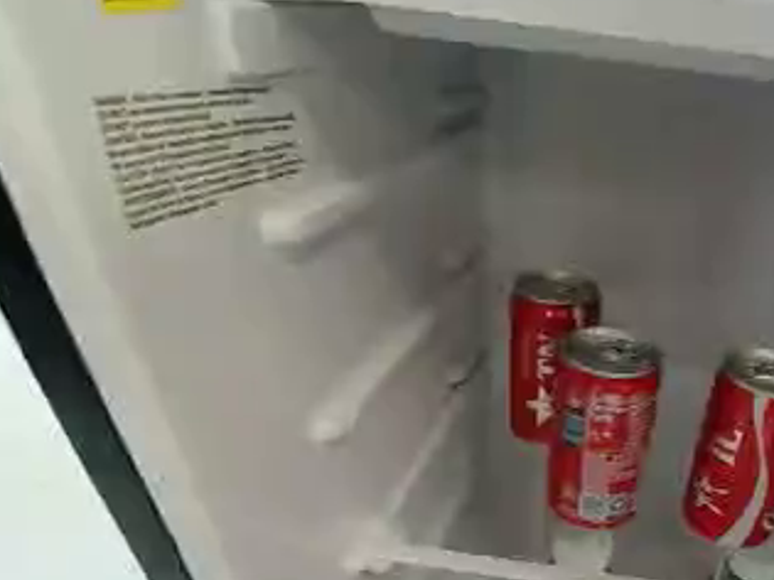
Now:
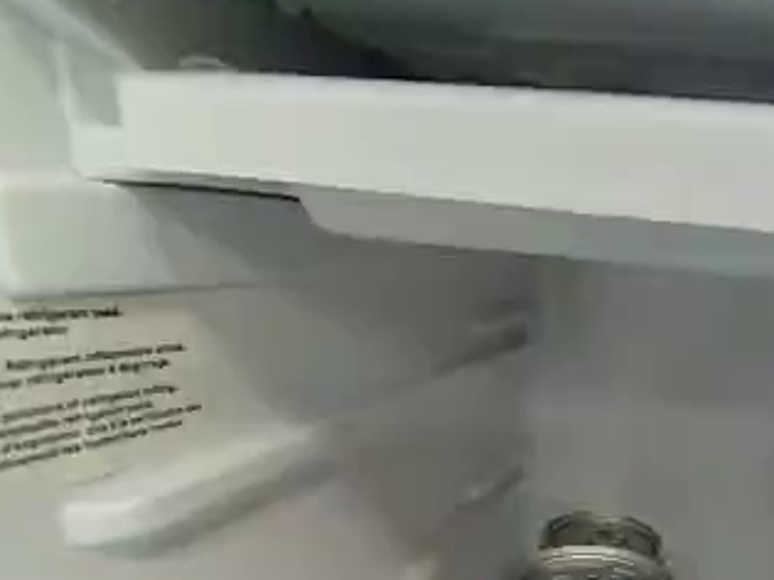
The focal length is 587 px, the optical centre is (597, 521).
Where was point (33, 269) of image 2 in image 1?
[244, 60]
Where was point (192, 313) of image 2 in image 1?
[296, 92]
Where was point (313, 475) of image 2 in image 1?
[359, 221]
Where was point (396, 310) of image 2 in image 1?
[393, 91]
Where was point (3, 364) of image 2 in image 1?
[232, 121]
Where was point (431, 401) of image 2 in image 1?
[418, 172]
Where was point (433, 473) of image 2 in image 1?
[423, 235]
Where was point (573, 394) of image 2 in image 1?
[521, 174]
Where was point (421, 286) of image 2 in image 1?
[406, 69]
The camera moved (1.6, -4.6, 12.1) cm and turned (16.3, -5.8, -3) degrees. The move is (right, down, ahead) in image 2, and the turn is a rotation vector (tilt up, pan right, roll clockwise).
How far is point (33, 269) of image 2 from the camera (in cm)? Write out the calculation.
Match in image 1: (244, 60)
Lens distortion: too large to triangulate
Depth ≈ 10.1 cm
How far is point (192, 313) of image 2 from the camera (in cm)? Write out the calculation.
Match in image 1: (296, 92)
Lens distortion: too large to triangulate
Depth ≈ 13.7 cm
